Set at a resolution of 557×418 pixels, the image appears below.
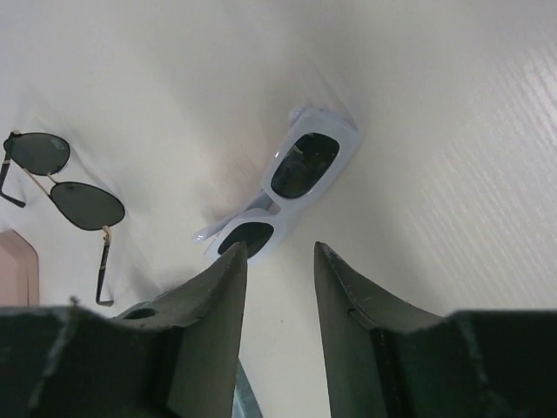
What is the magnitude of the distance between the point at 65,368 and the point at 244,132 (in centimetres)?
22.6

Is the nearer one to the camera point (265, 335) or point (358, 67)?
point (358, 67)

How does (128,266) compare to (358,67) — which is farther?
(128,266)

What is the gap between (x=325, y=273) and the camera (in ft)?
0.359

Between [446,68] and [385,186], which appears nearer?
[446,68]

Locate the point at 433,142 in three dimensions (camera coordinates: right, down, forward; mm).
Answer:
(84, -38, 189)

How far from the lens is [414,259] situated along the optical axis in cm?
21.4

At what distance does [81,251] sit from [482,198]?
42.3cm

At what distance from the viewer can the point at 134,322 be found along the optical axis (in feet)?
0.219

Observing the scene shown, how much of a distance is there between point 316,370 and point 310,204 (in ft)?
0.480

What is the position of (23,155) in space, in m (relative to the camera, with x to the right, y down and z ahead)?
(-0.245, -0.053, 0.318)

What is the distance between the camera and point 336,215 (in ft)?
0.761

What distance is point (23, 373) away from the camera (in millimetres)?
30

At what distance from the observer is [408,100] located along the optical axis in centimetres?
18.9

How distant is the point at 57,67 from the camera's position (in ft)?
1.056

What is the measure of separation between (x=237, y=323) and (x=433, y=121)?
149 mm

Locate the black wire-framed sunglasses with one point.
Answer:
(65, 192)

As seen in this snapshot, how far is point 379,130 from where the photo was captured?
0.661 feet
